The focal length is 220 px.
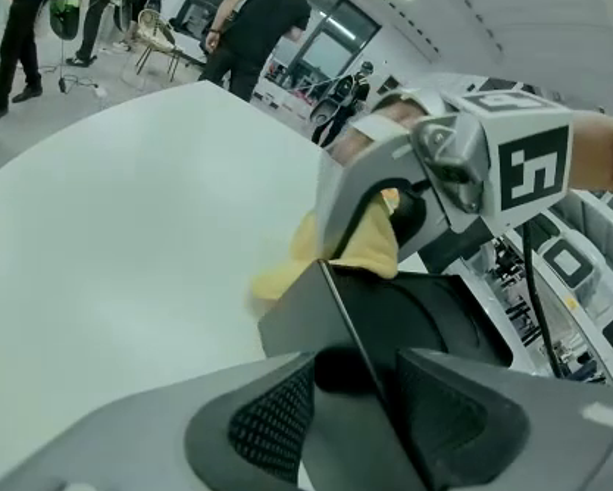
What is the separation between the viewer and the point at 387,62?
3395 millimetres

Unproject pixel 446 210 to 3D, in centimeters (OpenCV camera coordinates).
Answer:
(10.2, -2.6, 14.2)

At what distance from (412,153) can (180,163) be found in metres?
0.297

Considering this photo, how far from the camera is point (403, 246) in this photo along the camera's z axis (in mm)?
165

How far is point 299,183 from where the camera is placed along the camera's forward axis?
446 millimetres

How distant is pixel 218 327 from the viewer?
0.178 m

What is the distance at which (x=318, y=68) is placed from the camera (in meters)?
3.745

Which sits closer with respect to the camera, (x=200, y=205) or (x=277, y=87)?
(x=200, y=205)

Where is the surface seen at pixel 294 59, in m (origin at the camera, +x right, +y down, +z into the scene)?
(-0.375, -3.628, 3.678)

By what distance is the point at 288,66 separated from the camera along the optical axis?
3.768 m

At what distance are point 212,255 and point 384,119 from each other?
0.198 meters

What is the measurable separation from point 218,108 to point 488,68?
3976 mm

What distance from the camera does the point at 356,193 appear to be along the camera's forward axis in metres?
0.132

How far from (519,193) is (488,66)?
4087 mm

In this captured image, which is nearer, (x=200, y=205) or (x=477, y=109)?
(x=477, y=109)

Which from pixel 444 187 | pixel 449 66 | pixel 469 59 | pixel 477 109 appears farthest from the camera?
pixel 449 66

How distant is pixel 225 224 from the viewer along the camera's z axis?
0.265m
